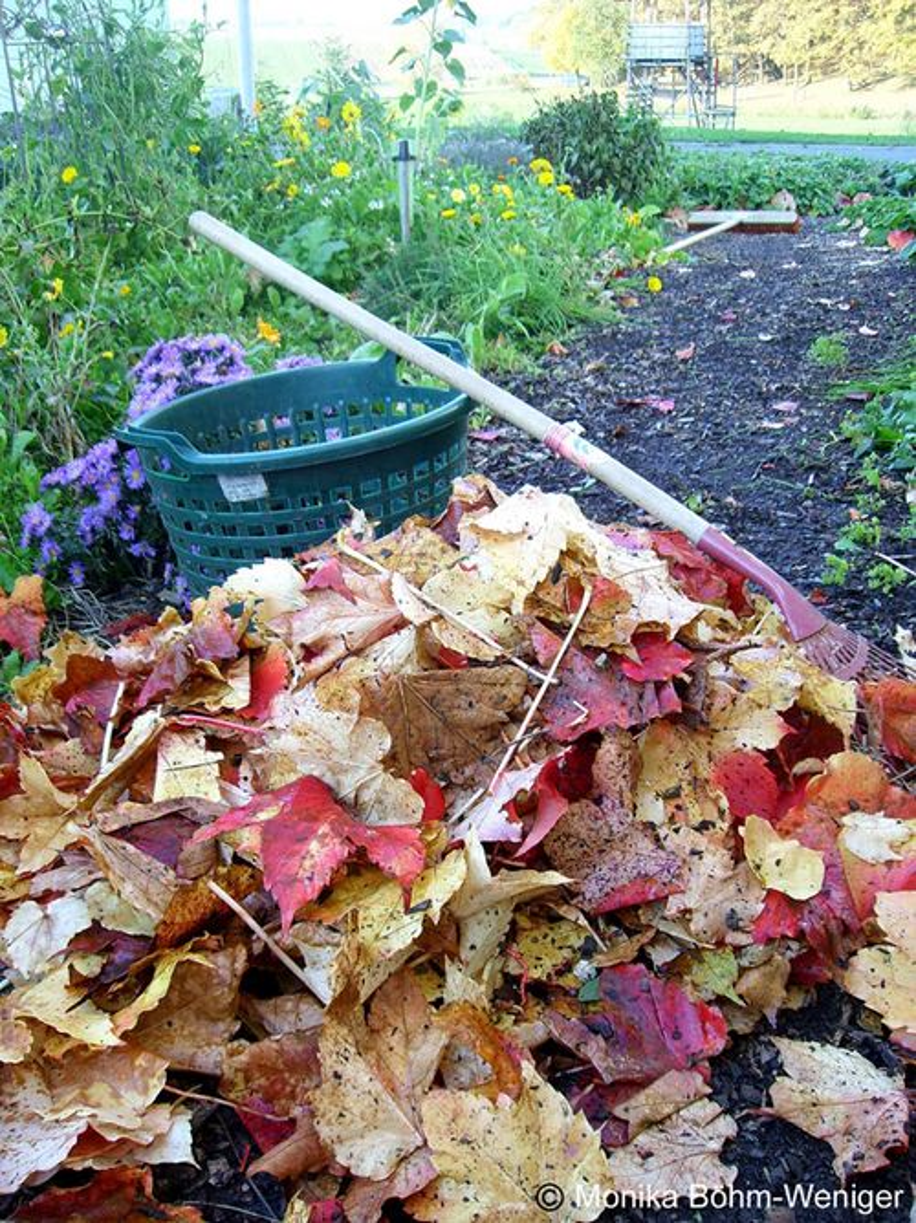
So how far away from us is the green basket rim in this picture? In feet, please. No need to be exact. Leave out the unit.
6

please estimate depth for the green plastic laundry basket
In feet, please. No need to be exact. Leave out the unit.
6

